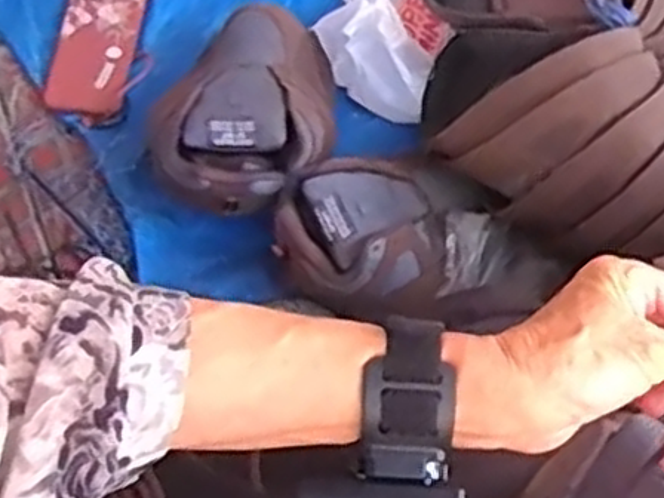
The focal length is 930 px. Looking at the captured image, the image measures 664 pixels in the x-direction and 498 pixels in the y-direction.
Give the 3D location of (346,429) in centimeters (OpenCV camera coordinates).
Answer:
(0.6, 7.0, 35.9)

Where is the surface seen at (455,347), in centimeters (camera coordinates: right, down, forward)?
(4.8, 3.8, 35.6)

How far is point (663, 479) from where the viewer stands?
0.41 metres

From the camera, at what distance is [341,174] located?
0.81 m

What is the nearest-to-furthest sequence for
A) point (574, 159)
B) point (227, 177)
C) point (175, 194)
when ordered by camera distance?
point (574, 159)
point (227, 177)
point (175, 194)

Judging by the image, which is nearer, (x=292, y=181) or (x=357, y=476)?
(x=357, y=476)

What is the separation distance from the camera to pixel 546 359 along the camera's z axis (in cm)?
35.1

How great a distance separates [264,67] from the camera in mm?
871

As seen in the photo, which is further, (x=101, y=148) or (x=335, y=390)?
(x=101, y=148)

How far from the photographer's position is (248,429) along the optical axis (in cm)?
35.2

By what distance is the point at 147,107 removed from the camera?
0.95 meters

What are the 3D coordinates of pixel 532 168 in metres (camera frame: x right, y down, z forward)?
(0.166, -0.067, 0.761)

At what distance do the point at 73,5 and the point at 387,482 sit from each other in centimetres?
78.6

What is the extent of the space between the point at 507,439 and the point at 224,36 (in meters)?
0.66

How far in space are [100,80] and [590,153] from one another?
20.09 inches

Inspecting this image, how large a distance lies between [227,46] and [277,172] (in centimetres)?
16.0

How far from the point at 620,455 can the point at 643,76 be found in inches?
15.89

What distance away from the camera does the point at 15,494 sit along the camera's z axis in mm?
318

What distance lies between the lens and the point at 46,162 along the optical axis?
3.165 feet

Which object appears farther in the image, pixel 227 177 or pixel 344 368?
pixel 227 177

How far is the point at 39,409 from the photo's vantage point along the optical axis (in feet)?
1.05

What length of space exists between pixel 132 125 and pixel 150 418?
2.119ft

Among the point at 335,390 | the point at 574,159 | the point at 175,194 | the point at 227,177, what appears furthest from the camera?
the point at 175,194
